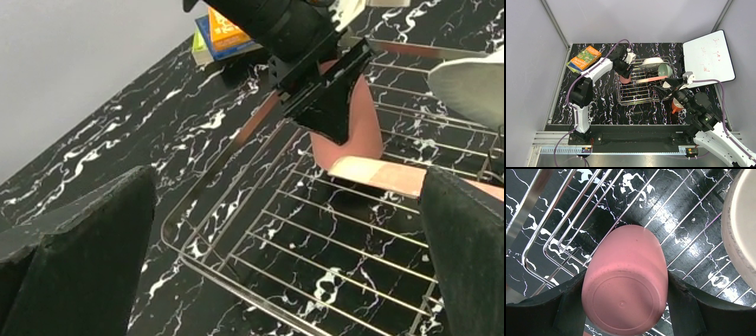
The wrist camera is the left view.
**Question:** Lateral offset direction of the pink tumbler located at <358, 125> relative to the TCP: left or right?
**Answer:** In the photo, the pink tumbler located at <358, 125> is found to the right of the gripper.

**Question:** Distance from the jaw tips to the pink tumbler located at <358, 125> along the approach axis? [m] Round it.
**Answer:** In the pointing direction, the distance still to close between the jaws and the pink tumbler located at <358, 125> is 0.22 meters.

